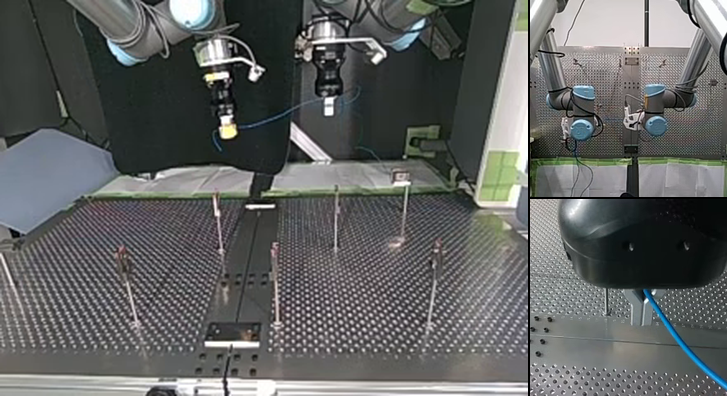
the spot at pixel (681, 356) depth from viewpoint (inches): 20.4
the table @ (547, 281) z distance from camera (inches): 25.8
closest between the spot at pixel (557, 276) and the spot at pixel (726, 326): spot at pixel (726, 326)
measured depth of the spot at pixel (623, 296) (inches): 24.8
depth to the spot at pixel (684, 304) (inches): 24.4
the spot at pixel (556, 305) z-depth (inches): 23.6
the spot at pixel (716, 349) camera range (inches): 21.1
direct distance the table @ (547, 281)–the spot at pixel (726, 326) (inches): 18.0
